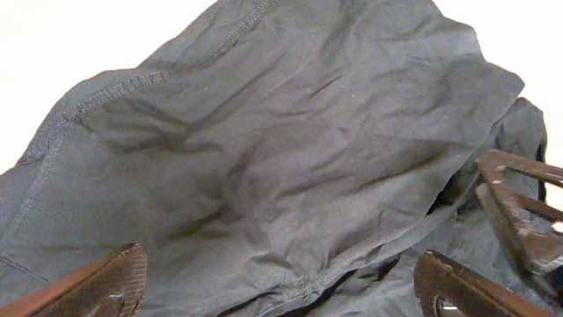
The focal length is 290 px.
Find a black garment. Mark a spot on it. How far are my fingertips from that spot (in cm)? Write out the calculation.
Where the fingertips would meet: at (280, 260), depth: about 9.5 cm
Black garment: at (260, 154), depth: about 27.8 cm
Forward = object depth - fingertip depth = 27.8 - 9.5 = 18.3 cm
Right of the fingertips: about -2.1 cm
Down from the fingertips: about -3.8 cm
Straight-line distance = sqrt(forward^2 + right^2 + down^2) = sqrt(18.3^2 + (-2.1)^2 + (-3.8)^2) = 18.8 cm
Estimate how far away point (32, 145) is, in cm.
24.1
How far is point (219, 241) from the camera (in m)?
0.279
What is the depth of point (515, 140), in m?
0.327
